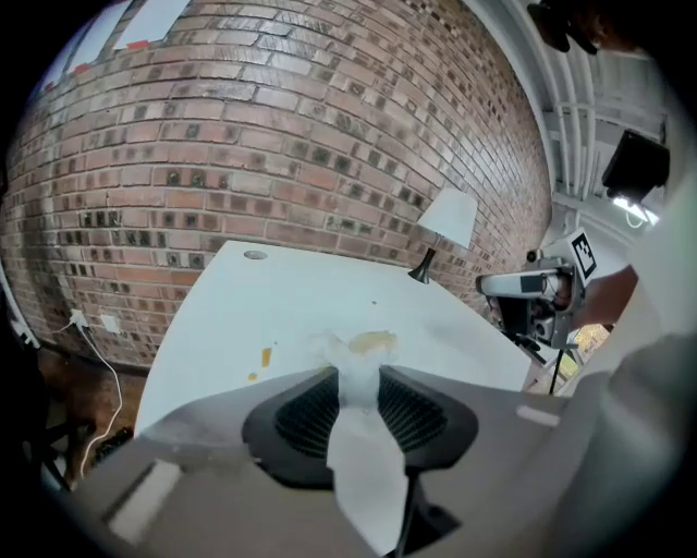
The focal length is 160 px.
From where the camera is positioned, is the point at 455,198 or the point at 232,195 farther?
the point at 455,198

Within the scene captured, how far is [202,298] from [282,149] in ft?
1.354

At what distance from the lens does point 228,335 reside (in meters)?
0.170

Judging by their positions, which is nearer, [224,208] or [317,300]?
[317,300]

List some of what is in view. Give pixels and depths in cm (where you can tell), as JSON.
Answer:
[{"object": "brick wall", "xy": [272, 143], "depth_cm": 32.9}, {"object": "tissue", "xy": [365, 459]}, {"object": "white lamp", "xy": [447, 223], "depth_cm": 48.9}]

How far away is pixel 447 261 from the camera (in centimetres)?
87.2

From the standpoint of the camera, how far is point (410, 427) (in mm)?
71

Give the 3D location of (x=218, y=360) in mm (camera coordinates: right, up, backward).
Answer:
(-147, -82, -139)

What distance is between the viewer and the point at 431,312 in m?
0.416

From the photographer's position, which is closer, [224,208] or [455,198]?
[224,208]

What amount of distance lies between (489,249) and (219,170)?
1554 millimetres

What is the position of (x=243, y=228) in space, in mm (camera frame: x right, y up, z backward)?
(-324, 163, -414)

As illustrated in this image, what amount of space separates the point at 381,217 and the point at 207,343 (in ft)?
1.959

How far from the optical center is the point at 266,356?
0.168 m

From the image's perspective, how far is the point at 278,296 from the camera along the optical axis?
271 mm

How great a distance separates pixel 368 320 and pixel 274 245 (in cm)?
38.0

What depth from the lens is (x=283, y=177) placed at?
38.9 centimetres

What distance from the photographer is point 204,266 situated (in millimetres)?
407
